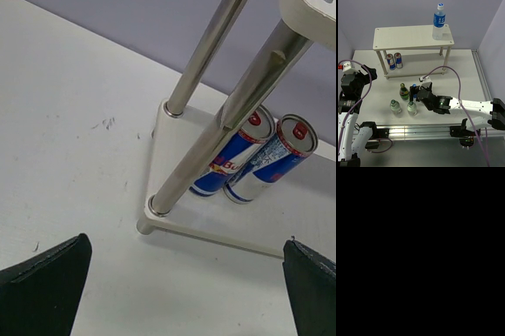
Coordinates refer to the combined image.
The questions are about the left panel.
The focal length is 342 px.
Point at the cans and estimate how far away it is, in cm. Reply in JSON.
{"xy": [257, 155], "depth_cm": 40.0}
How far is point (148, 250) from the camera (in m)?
0.45
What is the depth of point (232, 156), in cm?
37.3
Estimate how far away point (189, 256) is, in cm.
47.4
